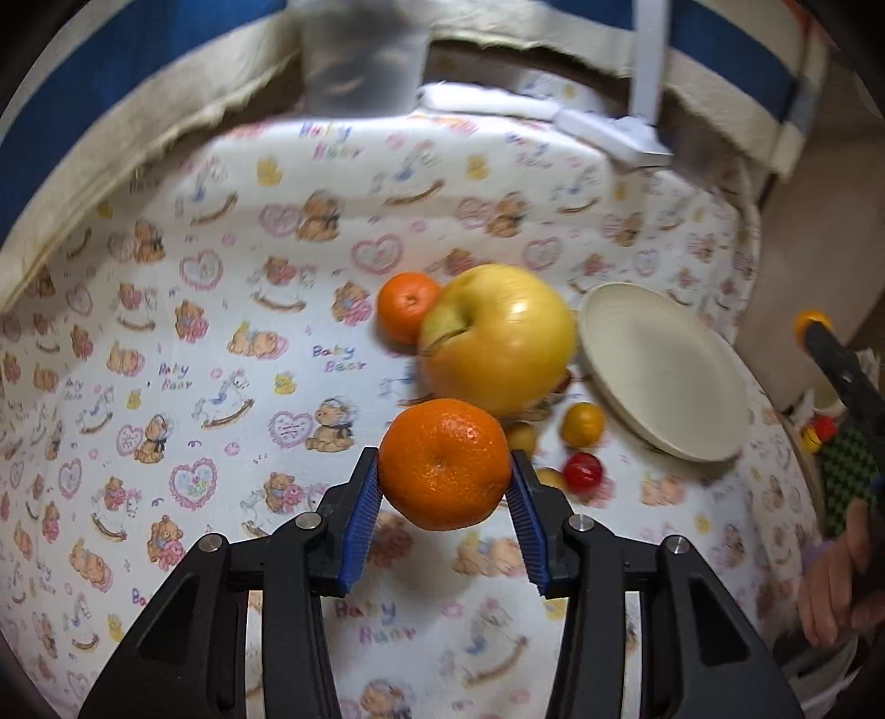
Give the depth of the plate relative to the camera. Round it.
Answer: 0.26 metres.
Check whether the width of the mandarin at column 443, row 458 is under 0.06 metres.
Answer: Yes.
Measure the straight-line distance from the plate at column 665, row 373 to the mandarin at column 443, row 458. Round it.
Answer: 0.26 metres.
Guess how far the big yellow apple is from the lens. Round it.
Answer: 0.16 metres.
